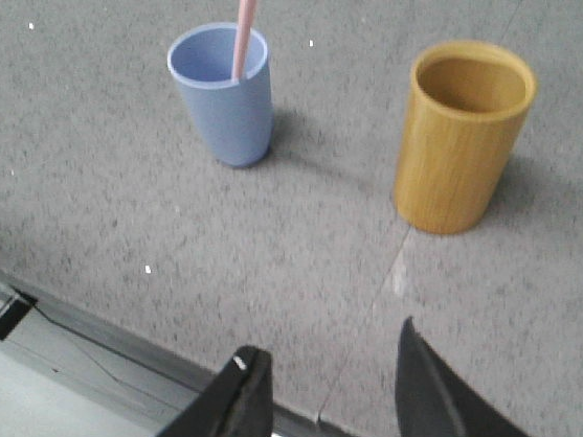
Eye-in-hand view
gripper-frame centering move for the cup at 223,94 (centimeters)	left 7.9, then up 3.6
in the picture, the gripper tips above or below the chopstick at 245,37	below
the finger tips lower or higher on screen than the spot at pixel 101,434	higher
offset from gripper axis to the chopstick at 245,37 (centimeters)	left 5.5, then up 7.6
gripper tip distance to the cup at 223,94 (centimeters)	31.5
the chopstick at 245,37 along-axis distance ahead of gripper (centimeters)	27.0
